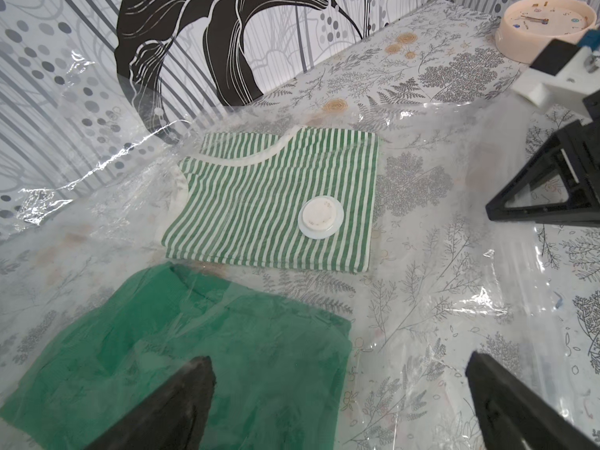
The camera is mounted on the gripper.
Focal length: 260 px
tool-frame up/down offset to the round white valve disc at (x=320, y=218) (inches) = 2.3 down
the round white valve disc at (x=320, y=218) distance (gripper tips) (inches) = 8.7
